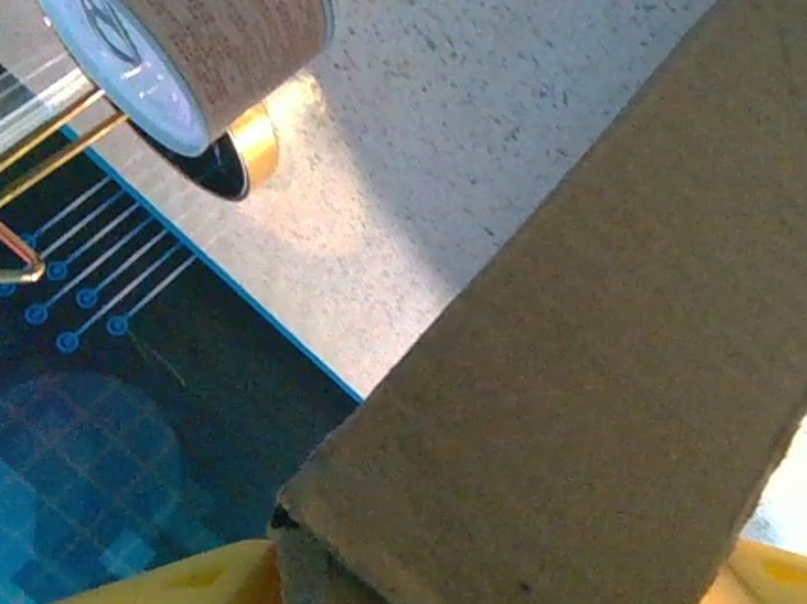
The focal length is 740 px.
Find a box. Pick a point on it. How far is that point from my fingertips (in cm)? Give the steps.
Where the fingertips would meet: at (491, 576), depth ~ 9.3 cm
Box: at (666, 333), depth ~ 8.2 cm
Ahead = object depth - fingertip depth = 8.2 - 9.3 = -1.1 cm
Right of the fingertips ~ 1.9 cm
Down from the fingertips ~ -3.1 cm
Total distance = sqrt(ahead**2 + right**2 + down**2) = sqrt((-1.1)**2 + 1.9**2 + (-3.1)**2) = 3.8 cm
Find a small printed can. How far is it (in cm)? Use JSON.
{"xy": [187, 2], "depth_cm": 21.8}
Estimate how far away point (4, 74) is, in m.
0.66
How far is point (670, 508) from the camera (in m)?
0.07
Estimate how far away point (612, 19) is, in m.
0.18
